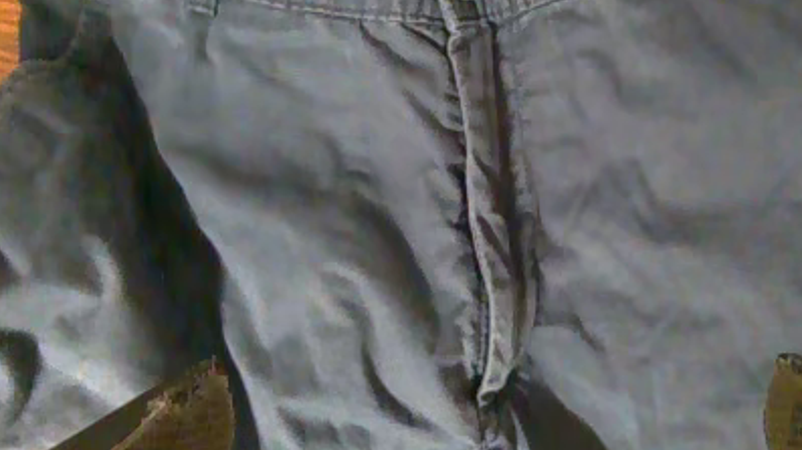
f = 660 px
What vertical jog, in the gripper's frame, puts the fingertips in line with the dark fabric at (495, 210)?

down 5.0 cm

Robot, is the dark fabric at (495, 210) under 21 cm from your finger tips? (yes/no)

yes

